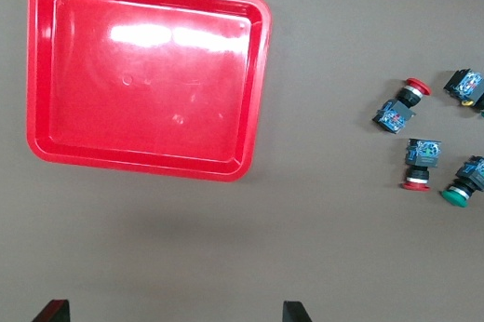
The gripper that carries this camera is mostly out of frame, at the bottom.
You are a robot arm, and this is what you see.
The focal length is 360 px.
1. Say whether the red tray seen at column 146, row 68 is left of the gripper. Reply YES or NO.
YES
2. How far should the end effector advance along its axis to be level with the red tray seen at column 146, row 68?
383 mm
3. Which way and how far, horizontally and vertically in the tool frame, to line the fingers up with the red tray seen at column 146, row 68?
left: 69 mm; up: 182 mm
